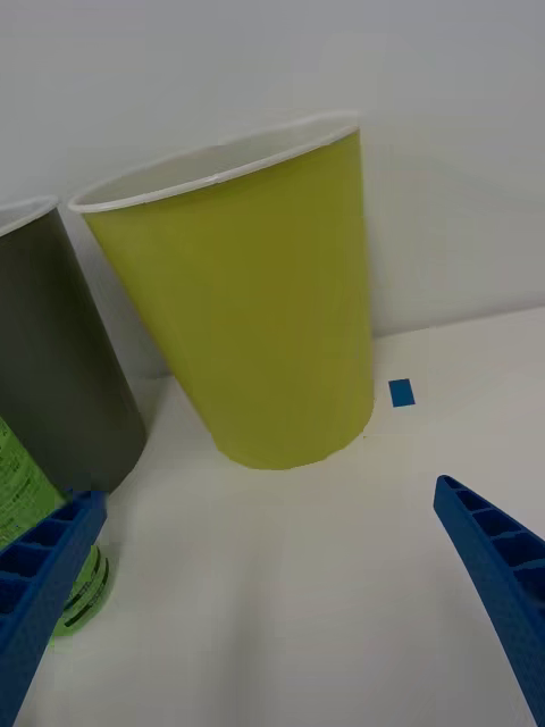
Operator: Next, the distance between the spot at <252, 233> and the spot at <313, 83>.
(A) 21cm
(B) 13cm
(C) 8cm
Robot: (A)
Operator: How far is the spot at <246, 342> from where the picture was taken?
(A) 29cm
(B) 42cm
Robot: (A)
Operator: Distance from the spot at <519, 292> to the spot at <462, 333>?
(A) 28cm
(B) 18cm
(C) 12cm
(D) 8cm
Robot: (D)
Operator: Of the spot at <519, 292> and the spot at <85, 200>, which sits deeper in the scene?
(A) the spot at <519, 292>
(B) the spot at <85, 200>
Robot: (A)
